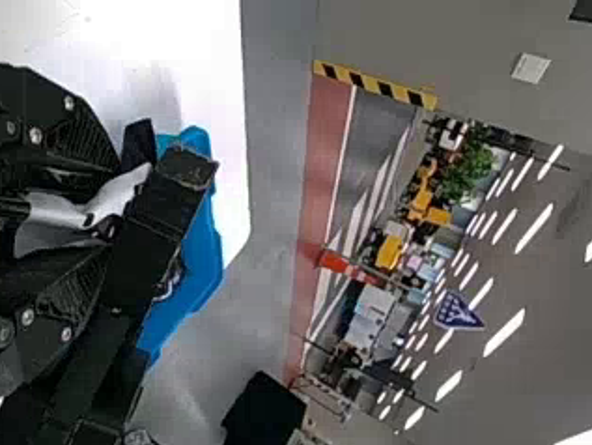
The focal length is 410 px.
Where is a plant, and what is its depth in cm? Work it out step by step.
Position in the image: (471, 167)
Endpoints: (458, 159), (483, 175)
Apparent size = √((483 − 458)² + (175 − 159)²) = 30 px
Actual size ≈ 69.6 cm
Depth = focal length × actual size / apparent size = 410 × 69.6 / 30 = 951.2 cm
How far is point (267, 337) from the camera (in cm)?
470.7
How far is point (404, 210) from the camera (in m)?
9.32
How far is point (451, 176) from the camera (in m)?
9.71
